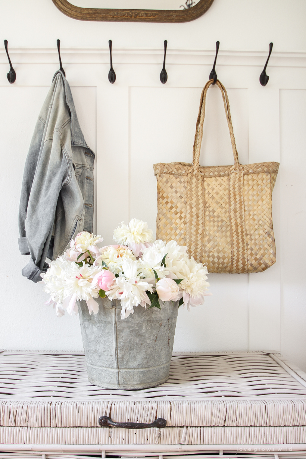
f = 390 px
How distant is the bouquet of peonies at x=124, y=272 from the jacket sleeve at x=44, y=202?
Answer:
approx. 0.41 meters
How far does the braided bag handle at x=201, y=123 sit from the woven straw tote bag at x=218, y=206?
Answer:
approx. 0.28 meters
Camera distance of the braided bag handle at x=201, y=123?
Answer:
approx. 1.29 meters
